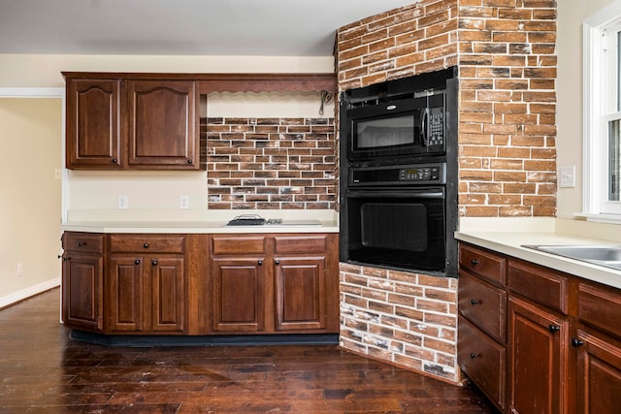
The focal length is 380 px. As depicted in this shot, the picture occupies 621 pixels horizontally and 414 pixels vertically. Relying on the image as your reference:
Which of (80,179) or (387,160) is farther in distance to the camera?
(80,179)

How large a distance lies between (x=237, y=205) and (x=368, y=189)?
1.25m

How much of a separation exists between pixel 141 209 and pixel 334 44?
2135mm

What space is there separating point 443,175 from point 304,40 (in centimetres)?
160

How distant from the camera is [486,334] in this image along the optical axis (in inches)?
73.8

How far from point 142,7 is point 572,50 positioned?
2.63 m

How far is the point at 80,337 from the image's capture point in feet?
9.56

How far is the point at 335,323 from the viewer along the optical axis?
2770mm

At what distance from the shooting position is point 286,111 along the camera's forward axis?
10.8ft

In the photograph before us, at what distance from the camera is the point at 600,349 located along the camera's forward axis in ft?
3.87

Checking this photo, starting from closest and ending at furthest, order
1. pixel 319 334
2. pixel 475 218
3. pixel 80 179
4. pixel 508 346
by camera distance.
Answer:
pixel 508 346 < pixel 475 218 < pixel 319 334 < pixel 80 179

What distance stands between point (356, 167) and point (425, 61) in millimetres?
782

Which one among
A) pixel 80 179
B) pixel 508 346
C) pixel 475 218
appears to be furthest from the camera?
pixel 80 179

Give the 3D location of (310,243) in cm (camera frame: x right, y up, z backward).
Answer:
(0, -27, -276)

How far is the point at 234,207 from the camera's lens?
331cm

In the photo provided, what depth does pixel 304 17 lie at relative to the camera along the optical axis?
2670mm

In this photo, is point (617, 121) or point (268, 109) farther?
point (268, 109)

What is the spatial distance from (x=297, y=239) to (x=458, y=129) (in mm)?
1287

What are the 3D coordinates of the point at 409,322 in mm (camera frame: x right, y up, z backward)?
(621, -721, -2395)

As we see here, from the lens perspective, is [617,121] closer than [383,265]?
Yes

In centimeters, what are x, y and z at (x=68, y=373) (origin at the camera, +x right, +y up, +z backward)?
(-149, -103, -236)

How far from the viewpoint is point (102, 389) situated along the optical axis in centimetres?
217

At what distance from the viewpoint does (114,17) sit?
2.69 m
